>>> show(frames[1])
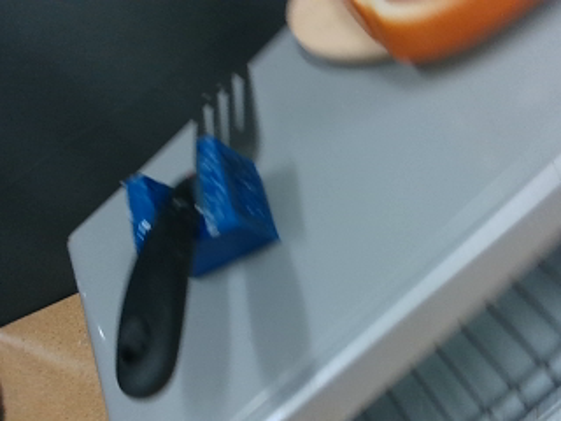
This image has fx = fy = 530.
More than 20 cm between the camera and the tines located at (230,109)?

yes

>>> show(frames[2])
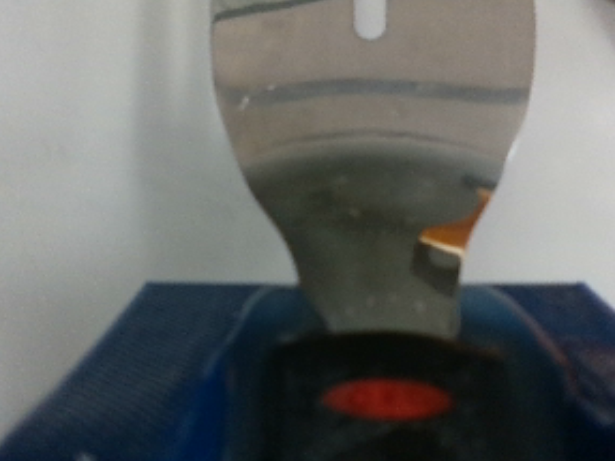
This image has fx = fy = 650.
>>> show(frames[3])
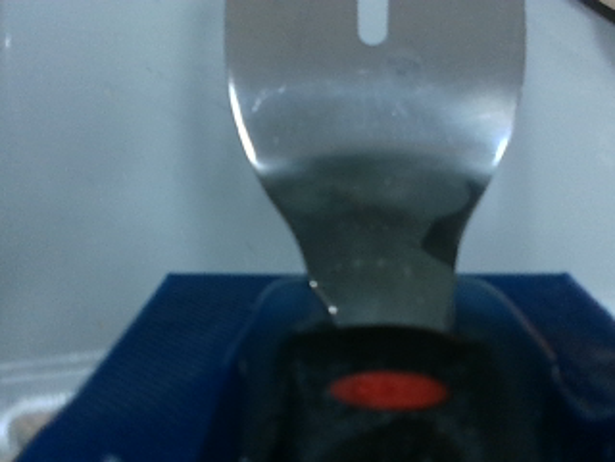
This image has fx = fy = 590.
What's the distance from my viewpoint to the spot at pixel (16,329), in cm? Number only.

15.4

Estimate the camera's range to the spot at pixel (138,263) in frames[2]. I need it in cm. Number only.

15.0

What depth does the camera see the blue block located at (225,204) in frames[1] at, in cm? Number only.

21.6

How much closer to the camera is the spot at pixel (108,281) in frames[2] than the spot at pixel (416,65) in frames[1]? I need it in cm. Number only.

10.3

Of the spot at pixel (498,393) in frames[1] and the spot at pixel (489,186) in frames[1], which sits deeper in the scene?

spot at pixel (498,393) in frames[1]

